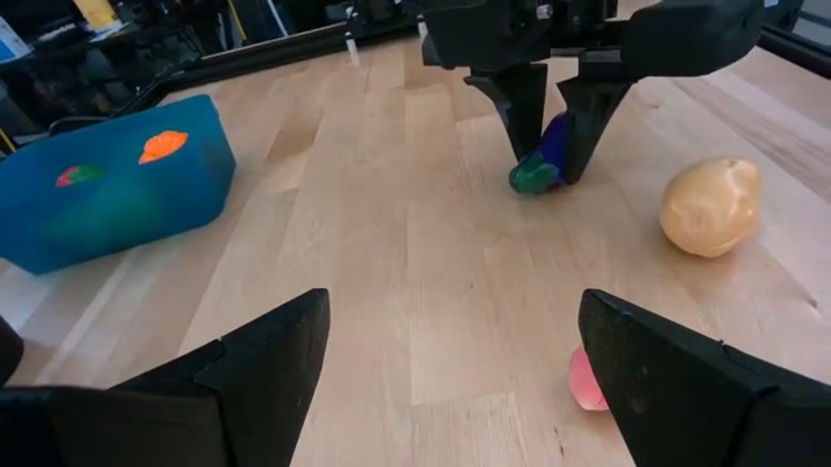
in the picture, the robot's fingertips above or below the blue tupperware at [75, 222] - below
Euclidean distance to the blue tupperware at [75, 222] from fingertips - 34.0 cm
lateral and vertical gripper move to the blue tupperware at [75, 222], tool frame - left by 27.0 cm; down by 4.1 cm
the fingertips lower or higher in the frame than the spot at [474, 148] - lower
